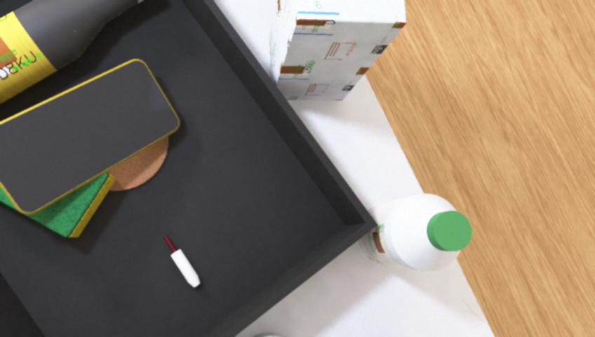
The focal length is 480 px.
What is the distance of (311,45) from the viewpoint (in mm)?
365

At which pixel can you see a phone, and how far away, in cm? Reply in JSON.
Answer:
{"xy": [81, 135], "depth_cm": 41.9}

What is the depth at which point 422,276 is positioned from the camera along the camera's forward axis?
1.635 feet

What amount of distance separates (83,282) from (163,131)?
0.16m

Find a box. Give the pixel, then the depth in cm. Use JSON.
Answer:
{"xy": [329, 44], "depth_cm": 36.5}

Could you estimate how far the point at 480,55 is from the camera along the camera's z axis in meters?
1.50

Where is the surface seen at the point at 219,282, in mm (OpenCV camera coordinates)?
(-75, 110, 465)

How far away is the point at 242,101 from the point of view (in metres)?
0.49

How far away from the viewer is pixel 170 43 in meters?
0.49

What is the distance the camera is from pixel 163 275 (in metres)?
0.46

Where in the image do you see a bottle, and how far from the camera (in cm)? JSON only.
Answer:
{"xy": [416, 233], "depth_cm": 37.6}

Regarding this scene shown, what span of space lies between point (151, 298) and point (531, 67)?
144.4 cm

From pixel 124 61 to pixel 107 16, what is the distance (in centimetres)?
4.7

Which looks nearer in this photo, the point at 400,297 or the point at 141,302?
the point at 141,302

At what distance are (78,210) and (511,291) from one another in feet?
4.29

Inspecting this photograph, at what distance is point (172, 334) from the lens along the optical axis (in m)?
0.45

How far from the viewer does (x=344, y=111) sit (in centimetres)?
51.3

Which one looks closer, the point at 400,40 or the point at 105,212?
the point at 105,212

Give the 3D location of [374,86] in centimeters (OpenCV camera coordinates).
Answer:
(22.8, -24.4, 142.9)

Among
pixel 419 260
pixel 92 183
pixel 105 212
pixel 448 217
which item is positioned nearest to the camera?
pixel 448 217

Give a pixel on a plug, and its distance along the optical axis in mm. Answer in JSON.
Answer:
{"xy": [183, 264], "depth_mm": 452}
